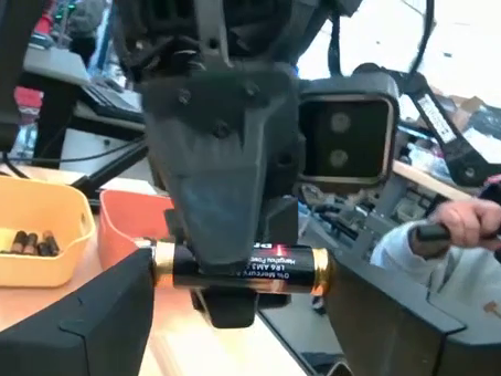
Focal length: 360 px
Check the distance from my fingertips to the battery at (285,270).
0.7 inches

